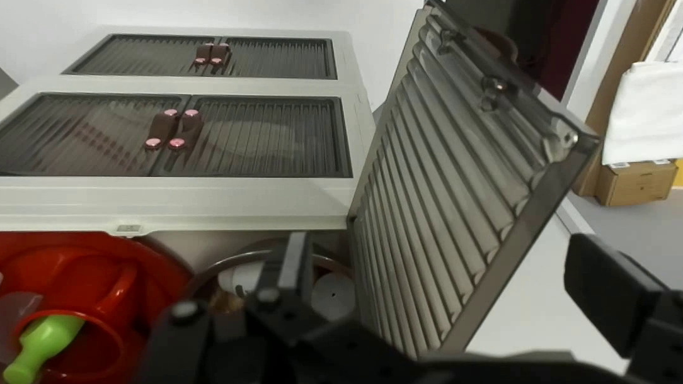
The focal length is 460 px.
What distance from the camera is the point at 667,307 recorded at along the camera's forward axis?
11.1 centimetres

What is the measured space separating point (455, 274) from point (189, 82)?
0.541 m

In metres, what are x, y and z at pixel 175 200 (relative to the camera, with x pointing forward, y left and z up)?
(0.388, 0.138, -0.007)

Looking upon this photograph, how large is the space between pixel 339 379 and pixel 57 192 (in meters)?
0.369

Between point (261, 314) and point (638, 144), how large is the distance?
116.8 centimetres

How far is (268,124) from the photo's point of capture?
574 mm

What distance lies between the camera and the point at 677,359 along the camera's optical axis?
0.282 feet

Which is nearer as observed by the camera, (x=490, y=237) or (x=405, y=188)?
(x=490, y=237)

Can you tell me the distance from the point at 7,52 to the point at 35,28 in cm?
8.0

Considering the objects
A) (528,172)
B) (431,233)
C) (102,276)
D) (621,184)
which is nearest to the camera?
(528,172)

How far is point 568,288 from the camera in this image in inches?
6.17

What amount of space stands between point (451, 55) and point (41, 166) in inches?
16.61

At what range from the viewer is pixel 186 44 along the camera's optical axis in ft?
2.657

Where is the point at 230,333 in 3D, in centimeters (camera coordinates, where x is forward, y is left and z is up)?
(11.0, 2.6, -3.4)

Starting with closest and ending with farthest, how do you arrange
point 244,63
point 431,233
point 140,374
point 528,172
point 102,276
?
point 140,374, point 528,172, point 431,233, point 102,276, point 244,63

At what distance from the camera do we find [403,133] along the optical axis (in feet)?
1.041

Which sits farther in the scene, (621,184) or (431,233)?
(621,184)

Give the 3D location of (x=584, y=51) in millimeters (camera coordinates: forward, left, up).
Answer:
(1100, -580, 335)

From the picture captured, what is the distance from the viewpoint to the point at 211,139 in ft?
1.756

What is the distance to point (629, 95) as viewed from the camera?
97.1cm

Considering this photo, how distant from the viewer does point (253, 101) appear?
24.38 inches

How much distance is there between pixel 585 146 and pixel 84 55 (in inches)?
30.65
